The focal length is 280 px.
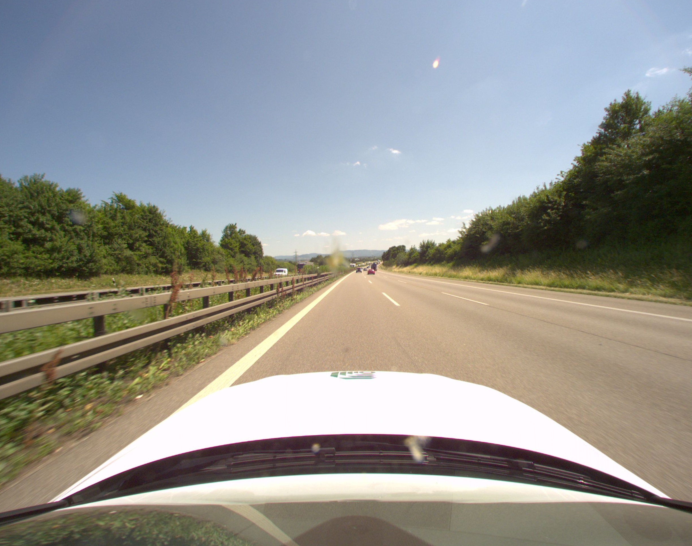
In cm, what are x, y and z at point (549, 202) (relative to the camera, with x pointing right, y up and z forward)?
(2053, 702, 2739)

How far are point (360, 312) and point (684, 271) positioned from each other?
59.8 feet

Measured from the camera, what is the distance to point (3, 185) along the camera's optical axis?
75.9 ft

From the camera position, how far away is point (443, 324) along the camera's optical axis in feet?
24.5

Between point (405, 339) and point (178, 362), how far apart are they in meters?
4.24

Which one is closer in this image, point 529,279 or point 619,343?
point 619,343

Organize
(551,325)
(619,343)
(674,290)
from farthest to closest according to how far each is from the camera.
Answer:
1. (674,290)
2. (551,325)
3. (619,343)

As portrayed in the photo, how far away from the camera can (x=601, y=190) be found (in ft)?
74.1

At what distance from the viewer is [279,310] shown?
9.83 metres

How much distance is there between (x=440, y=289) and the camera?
19959mm

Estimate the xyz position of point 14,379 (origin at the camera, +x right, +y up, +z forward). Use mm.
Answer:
(-3045, -966, 2587)

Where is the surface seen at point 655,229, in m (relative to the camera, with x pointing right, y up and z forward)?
(21.59, 3.03, 18.85)

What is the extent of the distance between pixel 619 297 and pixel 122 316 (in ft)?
62.1

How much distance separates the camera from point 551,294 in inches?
595

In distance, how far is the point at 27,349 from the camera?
11.6 ft

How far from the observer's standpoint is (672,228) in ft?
59.2

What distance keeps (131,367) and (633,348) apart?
8632mm

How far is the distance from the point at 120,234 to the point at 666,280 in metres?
48.5

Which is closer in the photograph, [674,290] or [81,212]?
[674,290]

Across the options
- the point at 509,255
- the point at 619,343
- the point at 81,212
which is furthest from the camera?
the point at 509,255

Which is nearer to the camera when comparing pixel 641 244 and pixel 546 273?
pixel 641 244

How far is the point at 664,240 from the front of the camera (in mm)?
18309

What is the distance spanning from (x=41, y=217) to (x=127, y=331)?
31611 millimetres
